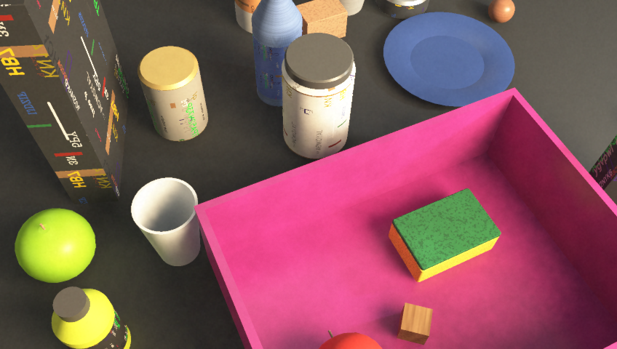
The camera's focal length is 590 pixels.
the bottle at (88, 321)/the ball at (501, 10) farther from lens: The ball.
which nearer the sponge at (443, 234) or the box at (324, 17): The sponge.
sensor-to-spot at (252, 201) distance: 0.628 m.
